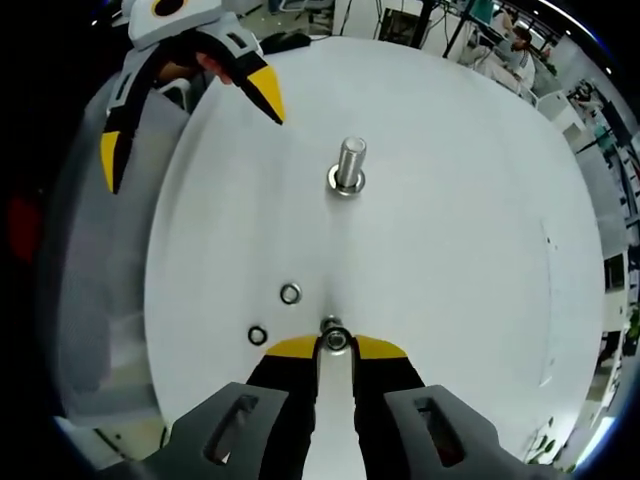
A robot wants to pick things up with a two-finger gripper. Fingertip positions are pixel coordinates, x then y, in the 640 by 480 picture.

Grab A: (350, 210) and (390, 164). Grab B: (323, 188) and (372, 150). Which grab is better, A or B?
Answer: B

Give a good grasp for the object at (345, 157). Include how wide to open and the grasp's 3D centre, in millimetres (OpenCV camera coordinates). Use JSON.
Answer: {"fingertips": [[326, 162], [372, 173]], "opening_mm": 40, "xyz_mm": [18, -66, 172]}

